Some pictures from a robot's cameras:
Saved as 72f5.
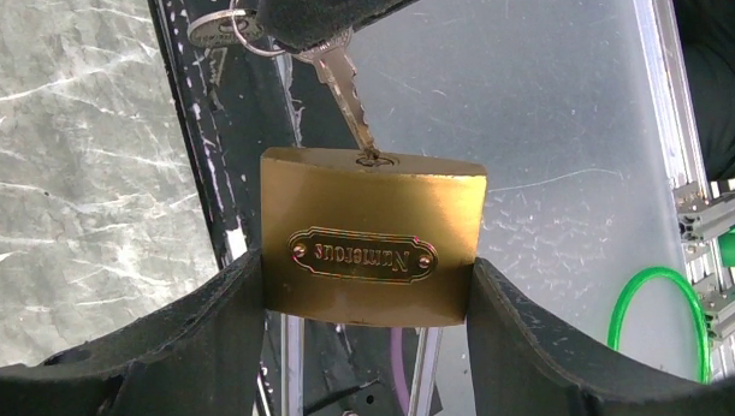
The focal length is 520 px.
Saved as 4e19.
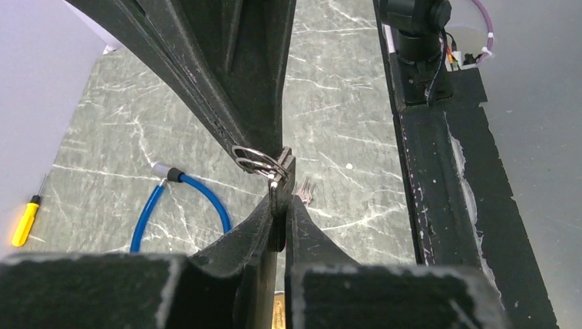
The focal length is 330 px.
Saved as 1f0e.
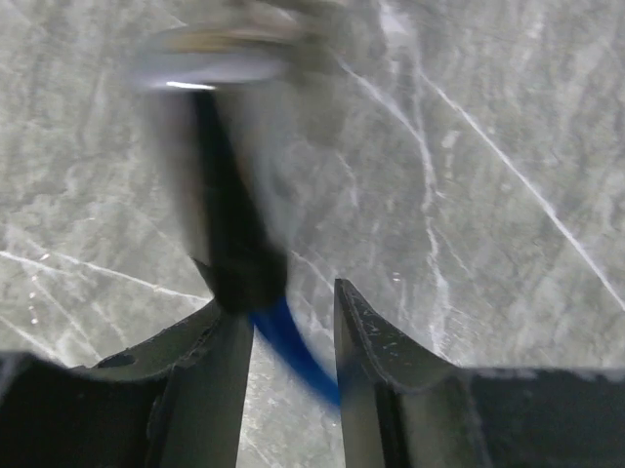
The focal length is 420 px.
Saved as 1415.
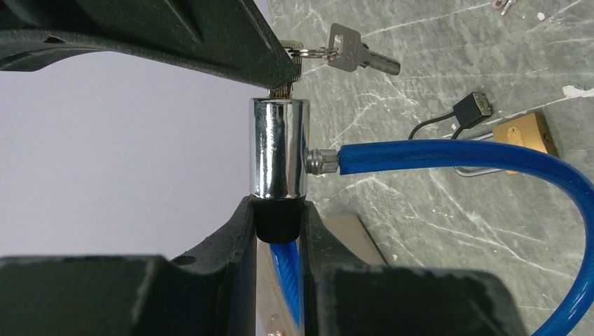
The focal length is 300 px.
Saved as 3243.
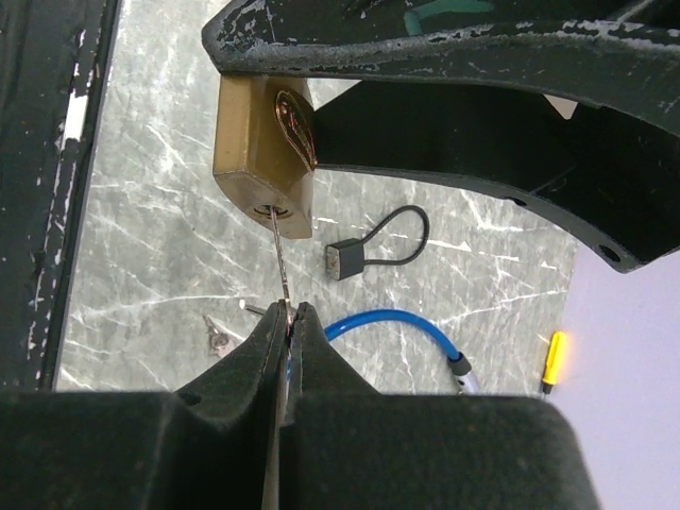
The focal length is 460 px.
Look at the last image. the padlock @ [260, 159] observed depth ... 0.114 meters
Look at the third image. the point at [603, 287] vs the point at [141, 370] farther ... the point at [603, 287]
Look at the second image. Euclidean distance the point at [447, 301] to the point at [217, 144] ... 0.585 meters
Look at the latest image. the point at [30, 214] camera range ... 0.282 meters
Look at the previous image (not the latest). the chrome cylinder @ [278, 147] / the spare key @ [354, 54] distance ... 0.054 meters
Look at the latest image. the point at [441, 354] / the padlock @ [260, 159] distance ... 0.510 meters
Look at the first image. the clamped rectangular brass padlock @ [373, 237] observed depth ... 0.131 meters
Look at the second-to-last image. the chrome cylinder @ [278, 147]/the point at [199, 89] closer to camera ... the chrome cylinder @ [278, 147]
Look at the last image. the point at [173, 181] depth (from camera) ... 0.336 meters
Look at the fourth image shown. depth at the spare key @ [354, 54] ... 0.129 meters
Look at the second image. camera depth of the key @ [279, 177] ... 0.118 meters
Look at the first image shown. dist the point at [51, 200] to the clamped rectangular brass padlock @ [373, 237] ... 0.241 meters
